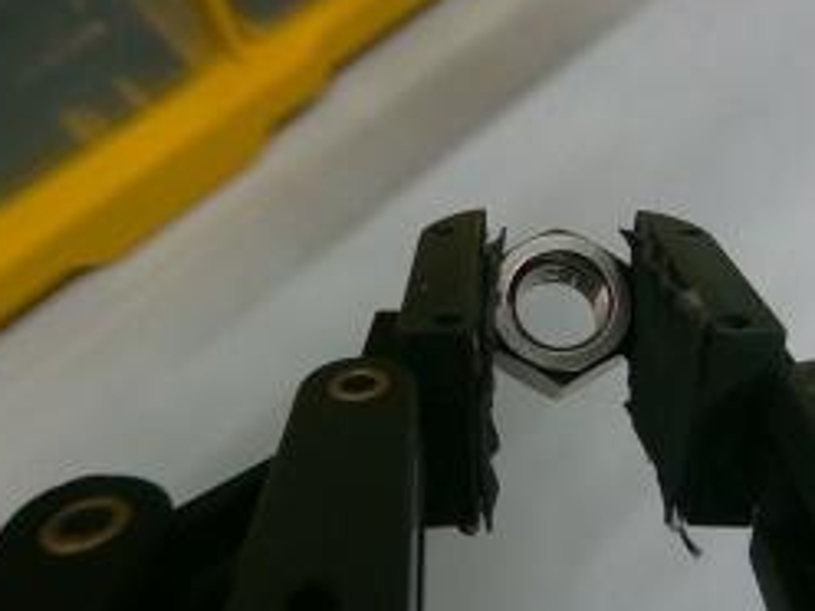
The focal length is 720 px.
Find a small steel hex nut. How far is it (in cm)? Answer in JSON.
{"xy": [557, 257], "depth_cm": 9.6}
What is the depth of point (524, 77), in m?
0.219
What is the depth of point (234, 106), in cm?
18.7
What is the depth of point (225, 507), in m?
0.067
